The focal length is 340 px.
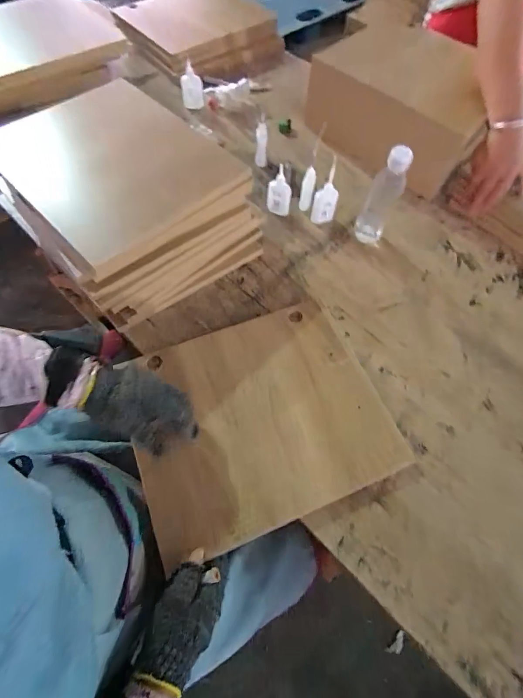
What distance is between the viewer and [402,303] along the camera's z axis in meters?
0.62

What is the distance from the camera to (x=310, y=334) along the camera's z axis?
0.58m

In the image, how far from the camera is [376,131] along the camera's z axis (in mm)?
743

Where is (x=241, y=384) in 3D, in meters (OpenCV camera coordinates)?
(-0.032, 0.056, 0.539)

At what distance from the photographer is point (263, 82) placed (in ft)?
2.98

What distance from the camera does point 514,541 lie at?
466 millimetres

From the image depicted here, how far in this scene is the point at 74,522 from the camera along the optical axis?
13.93 inches

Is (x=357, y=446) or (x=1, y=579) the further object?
(x=357, y=446)

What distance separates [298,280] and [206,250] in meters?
0.17

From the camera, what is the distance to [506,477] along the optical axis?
49.8 centimetres

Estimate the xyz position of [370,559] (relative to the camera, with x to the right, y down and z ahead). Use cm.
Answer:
(14.0, 27.0, 44.2)

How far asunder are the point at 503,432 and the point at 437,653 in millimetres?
303

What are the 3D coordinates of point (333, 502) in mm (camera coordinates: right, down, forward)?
(97, 205, 461)

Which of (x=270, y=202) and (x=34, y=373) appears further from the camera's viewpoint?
(x=270, y=202)

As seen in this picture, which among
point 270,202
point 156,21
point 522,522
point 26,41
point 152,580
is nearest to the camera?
point 152,580

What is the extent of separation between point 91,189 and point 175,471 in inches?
18.71

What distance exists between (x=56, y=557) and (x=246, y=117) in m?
0.94

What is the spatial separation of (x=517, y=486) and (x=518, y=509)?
0.03 meters

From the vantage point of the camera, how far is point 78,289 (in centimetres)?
50.6

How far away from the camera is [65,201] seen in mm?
567

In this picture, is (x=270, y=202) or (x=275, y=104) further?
(x=275, y=104)

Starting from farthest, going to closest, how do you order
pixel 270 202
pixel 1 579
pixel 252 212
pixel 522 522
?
pixel 270 202, pixel 252 212, pixel 522 522, pixel 1 579

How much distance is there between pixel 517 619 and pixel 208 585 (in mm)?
379
